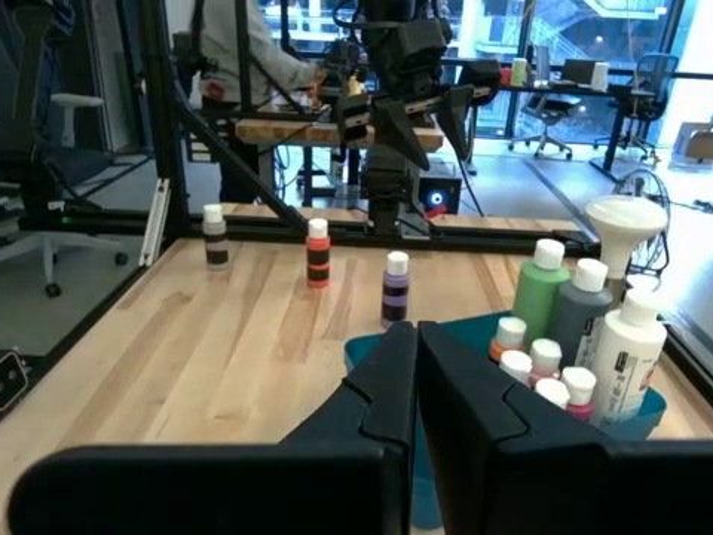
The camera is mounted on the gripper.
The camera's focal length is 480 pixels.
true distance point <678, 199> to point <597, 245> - 328.8 cm
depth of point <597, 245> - 81.8 cm
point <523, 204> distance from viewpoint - 325.9 cm
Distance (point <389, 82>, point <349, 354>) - 28.9 cm
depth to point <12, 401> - 48.1 cm
